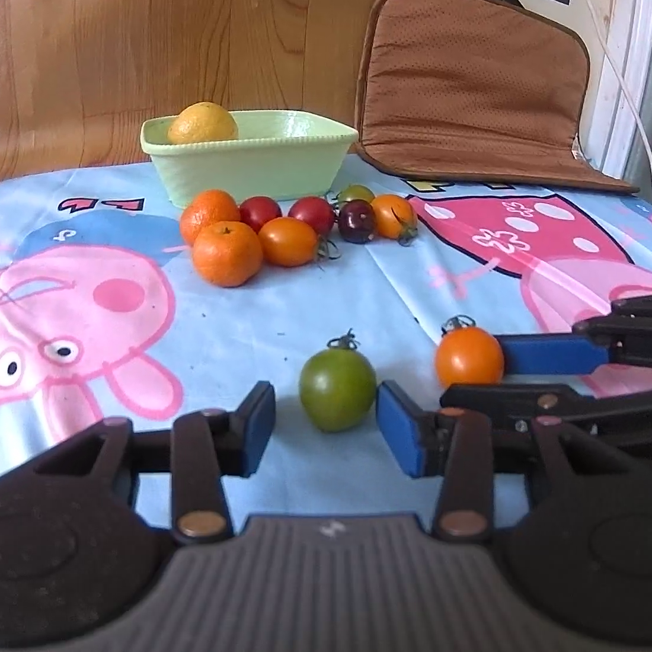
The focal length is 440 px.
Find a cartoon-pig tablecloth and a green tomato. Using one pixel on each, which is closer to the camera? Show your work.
Cartoon-pig tablecloth: pixel (25, 308), depth ≈ 19.8 cm
Green tomato: pixel (337, 389), depth ≈ 14.4 cm
Compare the depths: 14.4 < 19.8
Closer to the camera: green tomato
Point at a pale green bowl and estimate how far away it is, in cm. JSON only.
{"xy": [256, 160], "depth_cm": 30.4}
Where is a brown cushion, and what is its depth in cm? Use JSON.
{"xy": [475, 83], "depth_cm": 51.1}
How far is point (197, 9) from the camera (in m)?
0.393
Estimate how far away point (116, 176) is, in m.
0.381
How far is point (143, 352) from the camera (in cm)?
18.2
